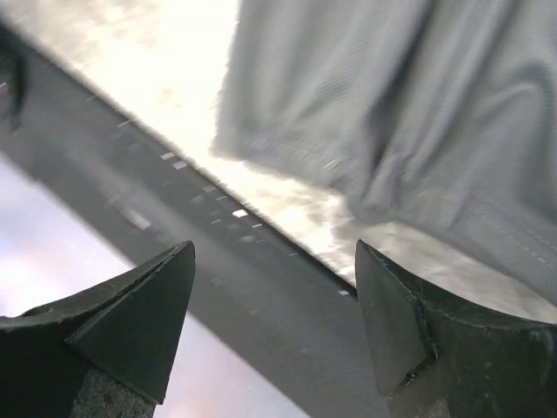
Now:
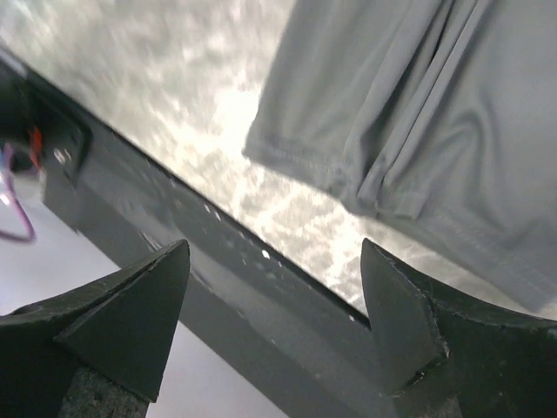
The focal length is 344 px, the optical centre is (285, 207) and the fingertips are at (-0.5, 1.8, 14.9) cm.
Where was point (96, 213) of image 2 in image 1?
[48, 157]
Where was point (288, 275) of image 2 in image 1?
[267, 240]
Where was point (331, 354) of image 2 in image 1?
[318, 329]
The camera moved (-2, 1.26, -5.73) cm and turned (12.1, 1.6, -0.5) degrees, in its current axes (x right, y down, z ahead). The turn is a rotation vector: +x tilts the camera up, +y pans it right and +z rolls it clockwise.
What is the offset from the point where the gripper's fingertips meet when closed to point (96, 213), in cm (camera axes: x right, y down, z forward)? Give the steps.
Same point in image 1: (48, 157)
Lens distortion: small
Without the rotation = (48, 157) rotated by (-12.1, -1.6, 0.5) degrees = (36, 228)
Disparity in x = 36 - 96 = -60 px
Pixels from centre = 36 - 285 = -249 px
Depth = (focal length * move right - pixels from centre * move ahead) / disparity = (344 * (-2) - (-249) * (-5.73)) / (-60) = (-688 - 1426.77) / (-60) = -2114.77 / (-60) = 35.2 cm
Right of the camera: about -19.5 cm
Down from the camera: about 0.7 cm
From the fingertips = (right, down, depth) - fingertips = (-19.5, 0.7, 35.2) - (-0.5, 1.8, 14.9) = (-19.0, -1.1, 20.3) cm
Between the fingers? no
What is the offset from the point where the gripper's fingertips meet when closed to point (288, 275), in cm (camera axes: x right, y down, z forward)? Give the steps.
Same point in image 1: (267, 240)
Lens distortion: small
Without the rotation = (267, 240) rotated by (-12.1, -1.6, 0.5) degrees = (256, 316)
Disparity in y = 316 - 275 = 41 px
Pixels from centre = 316 - 207 = 109 px
Depth = (focal length * move down - pixels from centre * move ahead) / disparity = (344 * 1.26 - 109 * (-5.73)) / 41 = (433.44 - (-624.57)) / 41 = 1058.01 / 41 = 25.8 cm
Right of the camera = (x - centre x) * depth / focal length = (288 - 285) * 25.8 / 344 = 0.2 cm
Down from the camera = (y - centre y) * depth / focal length = (275 - 207) * 25.8 / 344 = 5.1 cm
From the fingertips = (right, down, depth) - fingertips = (0.2, 5.1, 25.8) - (-0.5, 1.8, 14.9) = (0.7, 3.3, 10.9) cm
Between the fingers? no
